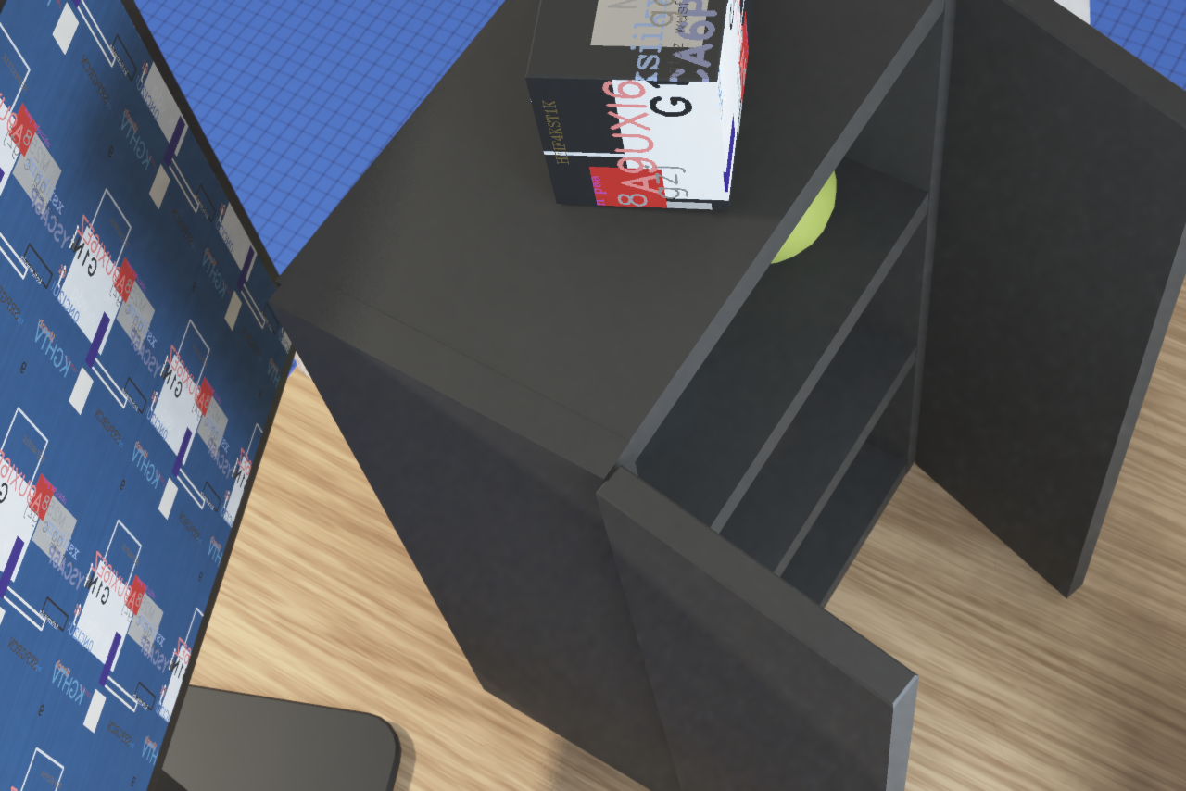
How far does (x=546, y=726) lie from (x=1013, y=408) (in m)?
0.341

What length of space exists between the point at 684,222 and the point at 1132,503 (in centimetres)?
52.3

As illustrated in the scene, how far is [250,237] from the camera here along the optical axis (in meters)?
0.917

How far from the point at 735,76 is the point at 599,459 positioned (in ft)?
0.512

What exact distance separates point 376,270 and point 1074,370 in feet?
1.207

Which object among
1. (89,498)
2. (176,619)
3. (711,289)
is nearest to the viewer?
(711,289)

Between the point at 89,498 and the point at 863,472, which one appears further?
the point at 863,472

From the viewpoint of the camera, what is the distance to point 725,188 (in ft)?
2.056

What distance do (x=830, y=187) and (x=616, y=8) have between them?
0.659 feet

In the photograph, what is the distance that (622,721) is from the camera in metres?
0.888

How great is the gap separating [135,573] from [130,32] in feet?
0.858

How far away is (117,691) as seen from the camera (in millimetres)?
821

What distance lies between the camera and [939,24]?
2.312 ft

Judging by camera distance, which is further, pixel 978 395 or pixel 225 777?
pixel 225 777

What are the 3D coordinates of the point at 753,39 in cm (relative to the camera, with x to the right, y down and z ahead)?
(6.5, -14.4, 67.9)

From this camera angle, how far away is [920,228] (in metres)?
0.837

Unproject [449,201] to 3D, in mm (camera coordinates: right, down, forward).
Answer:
(-56, -76, 659)

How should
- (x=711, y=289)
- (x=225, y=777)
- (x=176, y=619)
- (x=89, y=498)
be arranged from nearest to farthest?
1. (x=711, y=289)
2. (x=89, y=498)
3. (x=176, y=619)
4. (x=225, y=777)

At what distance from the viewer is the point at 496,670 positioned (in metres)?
0.969

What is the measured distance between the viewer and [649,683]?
789mm

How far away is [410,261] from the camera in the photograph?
647 mm

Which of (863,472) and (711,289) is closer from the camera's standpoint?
(711,289)

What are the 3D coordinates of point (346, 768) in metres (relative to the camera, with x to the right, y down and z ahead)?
(-0.150, 0.226, 1.016)
